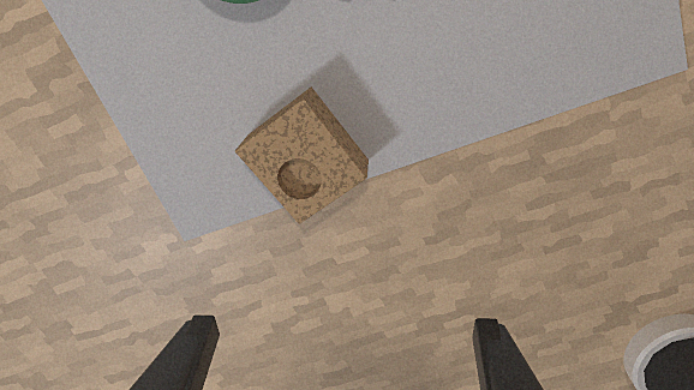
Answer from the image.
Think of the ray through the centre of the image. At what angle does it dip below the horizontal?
66°.
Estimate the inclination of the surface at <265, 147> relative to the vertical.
90°.
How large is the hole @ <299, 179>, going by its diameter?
3 centimeters.
